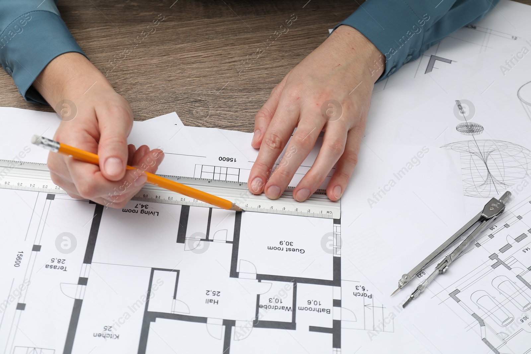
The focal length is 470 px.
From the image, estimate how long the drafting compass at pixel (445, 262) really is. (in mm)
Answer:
126 millimeters
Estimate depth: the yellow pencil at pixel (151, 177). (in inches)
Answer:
13.1 inches
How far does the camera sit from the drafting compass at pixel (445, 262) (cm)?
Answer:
36.5 centimeters
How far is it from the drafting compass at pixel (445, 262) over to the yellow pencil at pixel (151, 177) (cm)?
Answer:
23.3 centimeters
